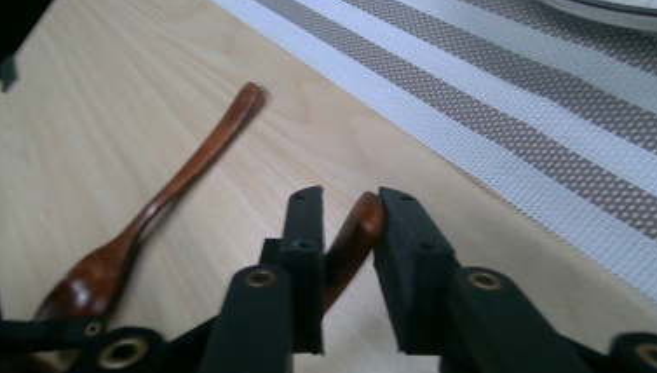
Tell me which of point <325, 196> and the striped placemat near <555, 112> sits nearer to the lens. The striped placemat near <555, 112> sits closer.
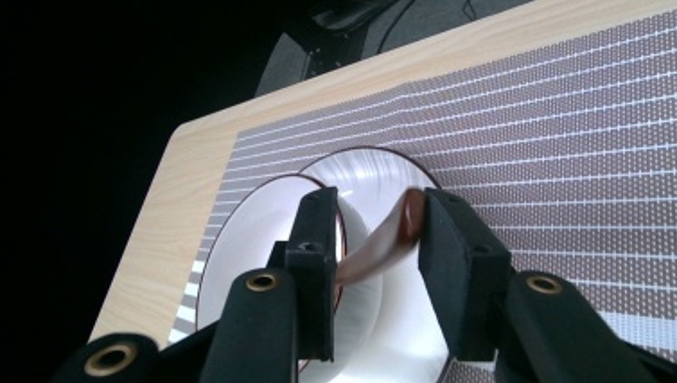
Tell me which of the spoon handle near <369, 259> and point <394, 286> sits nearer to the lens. The spoon handle near <369, 259> sits closer.
